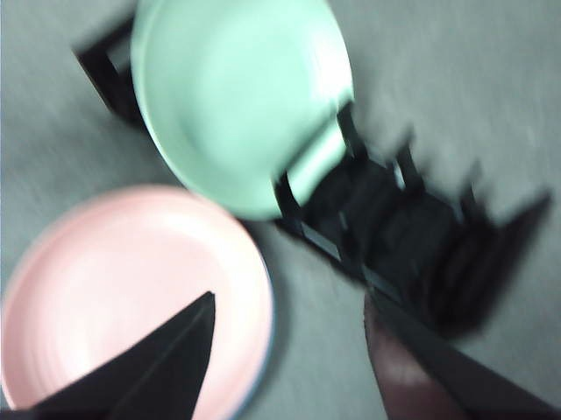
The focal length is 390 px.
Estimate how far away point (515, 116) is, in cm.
41.3
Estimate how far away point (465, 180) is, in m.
0.38
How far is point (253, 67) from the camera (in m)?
0.34
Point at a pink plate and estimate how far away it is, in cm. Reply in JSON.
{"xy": [135, 254], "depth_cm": 34.8}
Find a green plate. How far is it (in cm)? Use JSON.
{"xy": [244, 80], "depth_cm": 33.7}
